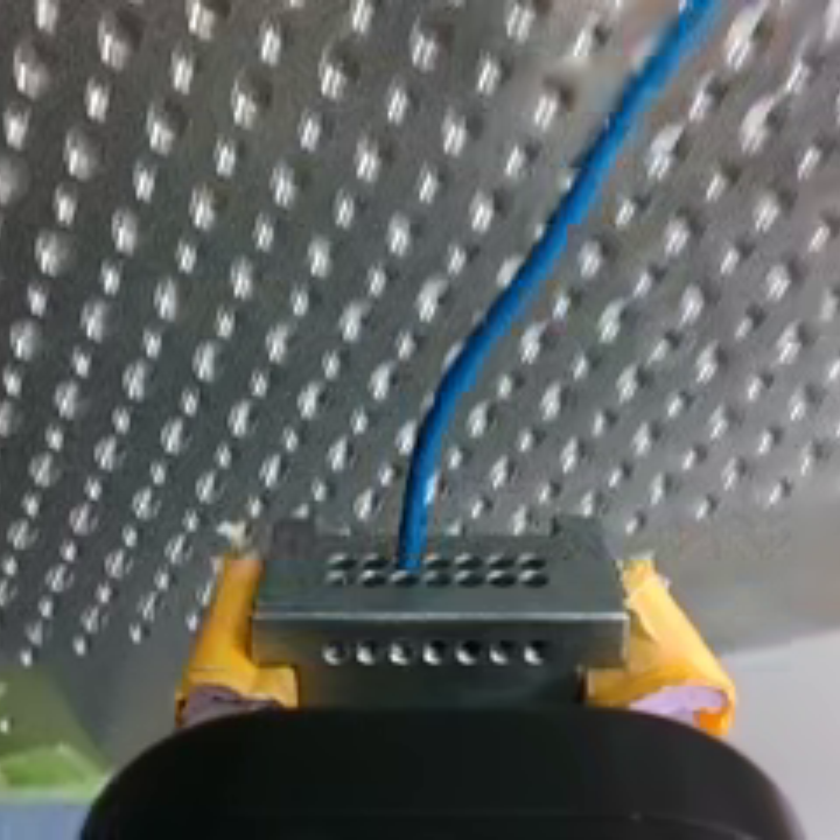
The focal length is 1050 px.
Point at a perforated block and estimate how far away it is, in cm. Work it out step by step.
Pixel: (442, 593)
Edges: (252, 625), (619, 608)
Span in pixels = sqrt((619 - 252)^2 + (625 - 608)^2) = 367 px
True span ≈ 4.0 cm
Depth = focal length * true span / span in pixels = 1050 * 4.0 / 367 = 11.4 cm
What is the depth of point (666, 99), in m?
0.222
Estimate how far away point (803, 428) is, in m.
0.280
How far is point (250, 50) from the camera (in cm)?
21.7
